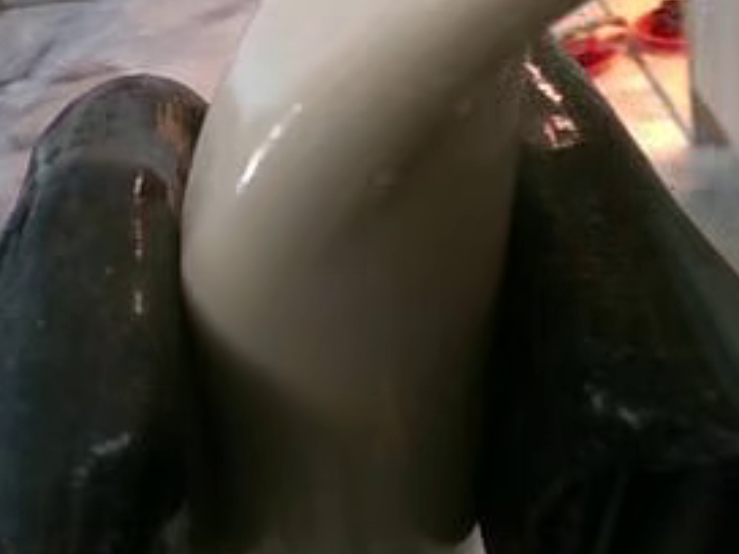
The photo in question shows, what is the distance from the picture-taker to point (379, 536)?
79 millimetres

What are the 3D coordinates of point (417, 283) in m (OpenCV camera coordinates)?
(0.003, 0.000, 0.065)

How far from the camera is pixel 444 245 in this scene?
2.50 inches

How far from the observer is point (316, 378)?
0.069 meters

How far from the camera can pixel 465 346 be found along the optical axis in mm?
68

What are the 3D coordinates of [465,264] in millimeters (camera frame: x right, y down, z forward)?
(5, -1, 65)

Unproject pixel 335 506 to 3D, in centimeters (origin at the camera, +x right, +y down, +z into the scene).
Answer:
(-0.3, 1.5, 7.7)

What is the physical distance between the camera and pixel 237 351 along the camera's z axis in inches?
2.72

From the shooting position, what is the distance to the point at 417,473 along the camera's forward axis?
0.248 feet

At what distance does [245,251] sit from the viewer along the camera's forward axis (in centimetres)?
6.5

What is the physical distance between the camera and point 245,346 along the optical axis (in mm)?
69

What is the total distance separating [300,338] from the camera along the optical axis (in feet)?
0.221
